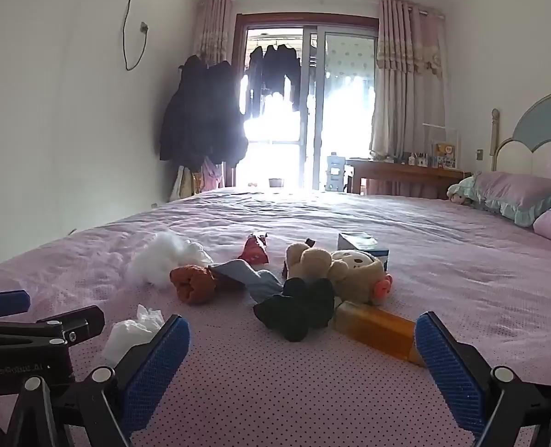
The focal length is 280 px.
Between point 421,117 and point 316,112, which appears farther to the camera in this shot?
point 316,112

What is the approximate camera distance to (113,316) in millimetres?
264

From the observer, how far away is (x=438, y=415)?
0.473ft

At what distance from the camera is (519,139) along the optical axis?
4.152ft

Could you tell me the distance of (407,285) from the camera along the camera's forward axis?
0.367 metres

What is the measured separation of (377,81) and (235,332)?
2.796 meters

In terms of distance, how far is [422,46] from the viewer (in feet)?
7.118

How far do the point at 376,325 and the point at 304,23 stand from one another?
3.108 metres

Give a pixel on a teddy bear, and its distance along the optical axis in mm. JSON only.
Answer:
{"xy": [339, 271], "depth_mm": 292}

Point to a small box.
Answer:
[364,244]

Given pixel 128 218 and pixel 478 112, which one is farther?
pixel 478 112

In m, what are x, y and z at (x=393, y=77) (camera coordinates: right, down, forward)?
(1.091, -1.422, 2.288)

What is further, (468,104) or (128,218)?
(468,104)

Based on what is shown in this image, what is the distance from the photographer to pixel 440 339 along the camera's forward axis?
0.082m

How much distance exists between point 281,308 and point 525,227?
3.890 feet

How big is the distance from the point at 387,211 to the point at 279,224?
0.561 meters

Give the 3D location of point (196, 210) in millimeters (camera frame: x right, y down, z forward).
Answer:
(-261, -43, 905)

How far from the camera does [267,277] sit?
30.4cm

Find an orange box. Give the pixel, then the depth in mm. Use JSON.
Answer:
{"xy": [375, 331], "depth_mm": 234}

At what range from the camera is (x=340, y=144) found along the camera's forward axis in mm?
2760
